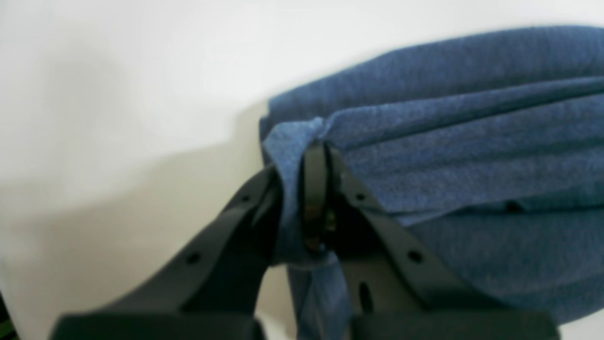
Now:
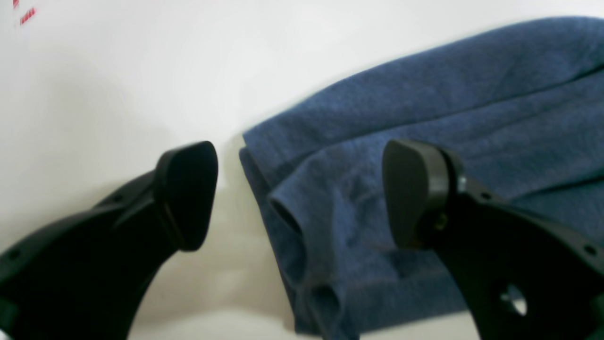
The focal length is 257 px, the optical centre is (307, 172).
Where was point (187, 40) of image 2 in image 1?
[248, 30]
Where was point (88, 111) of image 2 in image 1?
[122, 96]
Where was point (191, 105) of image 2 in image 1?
[242, 103]
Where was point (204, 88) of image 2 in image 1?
[260, 85]
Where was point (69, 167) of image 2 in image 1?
[92, 156]
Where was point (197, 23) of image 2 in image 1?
[263, 12]
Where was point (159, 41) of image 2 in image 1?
[216, 27]
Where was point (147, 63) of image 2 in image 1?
[198, 50]
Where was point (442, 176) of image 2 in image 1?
on the gripper
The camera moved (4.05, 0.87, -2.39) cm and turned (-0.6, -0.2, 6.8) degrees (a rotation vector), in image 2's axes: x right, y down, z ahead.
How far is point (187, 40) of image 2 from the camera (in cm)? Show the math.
Same point in image 1: (248, 30)
Lens distortion: small
Corrected for the turn = (248, 30) rotated by (0.6, 0.2, -6.8) degrees = (232, 35)
Shift in x = 232 - 187 = 45 px
Pixels from centre = 232 - 307 = -75 px
Depth = (focal length · move right - pixels from centre · move ahead) / shift = (257 · 4.05 - (-75) · (-2.39)) / 45 = (1040.85 - 179.25) / 45 = 861.6 / 45 = 19.1 cm
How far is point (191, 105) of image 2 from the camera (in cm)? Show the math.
Same point in image 1: (242, 103)
Lens distortion: small
Corrected for the turn = (242, 103) rotated by (0.6, 0.2, -6.8) degrees = (235, 108)
Shift in x = 235 - 191 = 44 px
Pixels from centre = 235 - 307 = -72 px
Depth = (focal length · move right - pixels from centre · move ahead) / shift = (257 · 4.05 - (-72) · (-2.39)) / 44 = (1040.85 - 172.08) / 44 = 868.77 / 44 = 19.7 cm
